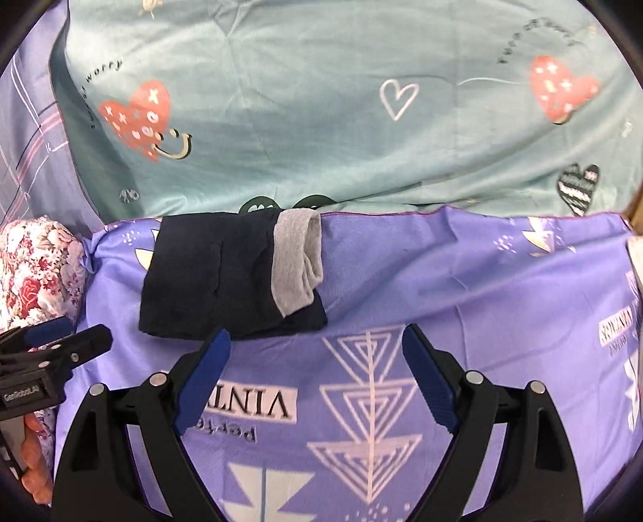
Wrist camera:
Query: Give the depth of the point at (238,75) relative to the camera. Reply in plain English.
Result: 18.7 cm, roughly.
Query: How much more distant than the point at (406,64) is the point at (182,139)? Reply in plain English.
Result: Around 9.1 cm, I think.
Query: From where the camera sits, does the point at (318,93) lie nearer than the point at (269,122)?
Result: yes
Query: Guess how far the point at (460,133) is from the lens. Reply in plain English.
Result: The camera is 20.9 cm from the point at (460,133).
